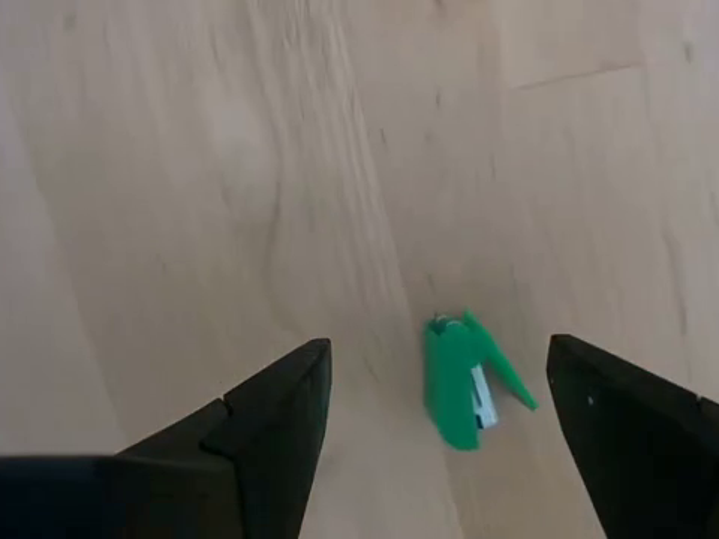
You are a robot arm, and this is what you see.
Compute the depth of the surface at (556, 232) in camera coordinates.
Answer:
158 mm
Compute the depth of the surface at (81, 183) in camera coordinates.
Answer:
141 mm
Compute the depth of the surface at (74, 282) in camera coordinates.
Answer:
143 mm
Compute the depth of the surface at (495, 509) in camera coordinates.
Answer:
163 mm
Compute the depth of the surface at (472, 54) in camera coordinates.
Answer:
151 mm
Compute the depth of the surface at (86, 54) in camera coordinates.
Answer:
139 mm
